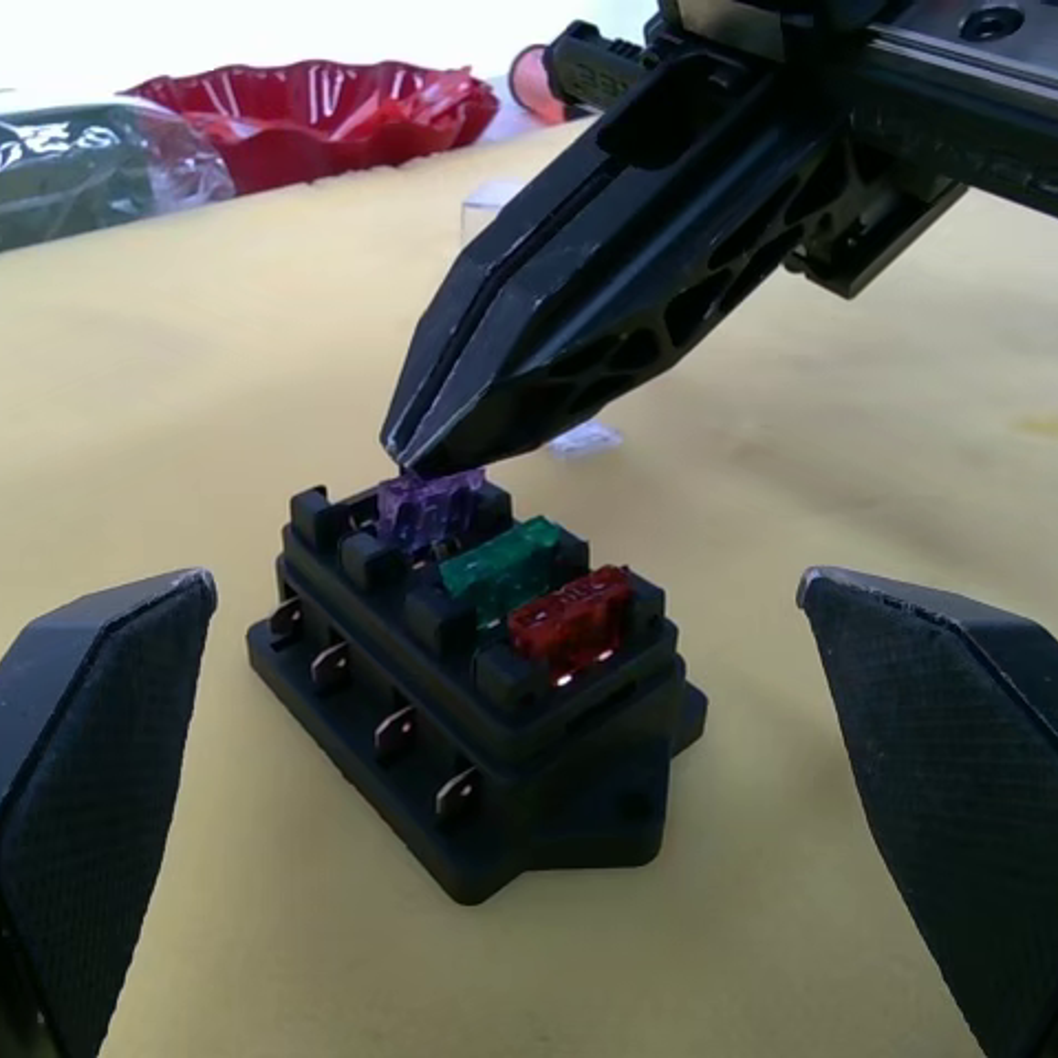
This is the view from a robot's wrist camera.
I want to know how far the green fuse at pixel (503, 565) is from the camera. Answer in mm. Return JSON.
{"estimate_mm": 128}

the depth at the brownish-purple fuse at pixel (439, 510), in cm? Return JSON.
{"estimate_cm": 14}

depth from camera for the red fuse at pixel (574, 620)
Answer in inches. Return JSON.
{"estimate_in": 5}

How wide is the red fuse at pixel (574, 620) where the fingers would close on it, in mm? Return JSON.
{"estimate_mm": 12}

